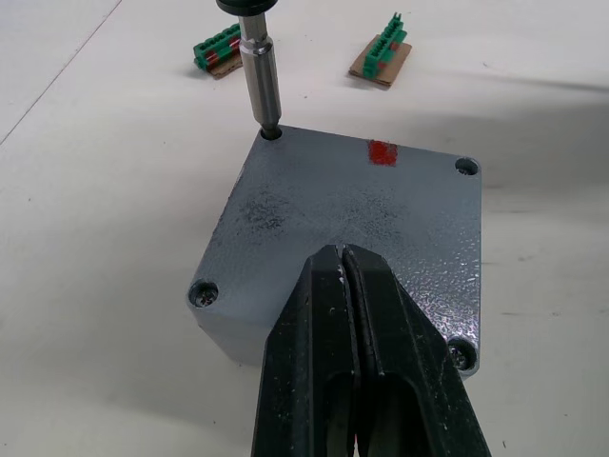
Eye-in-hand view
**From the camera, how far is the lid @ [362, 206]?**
about 4.3 inches

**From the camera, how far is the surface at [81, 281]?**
about 5.9 inches

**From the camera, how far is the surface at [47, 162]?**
about 7.3 inches

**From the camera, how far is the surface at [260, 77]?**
about 4.2 inches

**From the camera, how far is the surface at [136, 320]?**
about 5.5 inches

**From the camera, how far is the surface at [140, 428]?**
about 4.8 inches

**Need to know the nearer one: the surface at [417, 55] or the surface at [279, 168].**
the surface at [279, 168]

